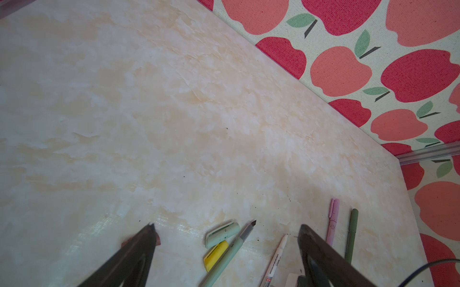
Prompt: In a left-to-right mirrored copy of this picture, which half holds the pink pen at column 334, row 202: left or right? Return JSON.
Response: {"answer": "left"}

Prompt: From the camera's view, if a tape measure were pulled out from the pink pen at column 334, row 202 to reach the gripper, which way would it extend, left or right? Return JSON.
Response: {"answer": "left"}

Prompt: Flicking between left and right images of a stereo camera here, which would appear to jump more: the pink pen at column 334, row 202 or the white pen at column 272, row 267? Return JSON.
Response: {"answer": "the white pen"}

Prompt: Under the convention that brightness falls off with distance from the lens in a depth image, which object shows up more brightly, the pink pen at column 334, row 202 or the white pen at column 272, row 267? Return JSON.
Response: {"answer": "the white pen"}

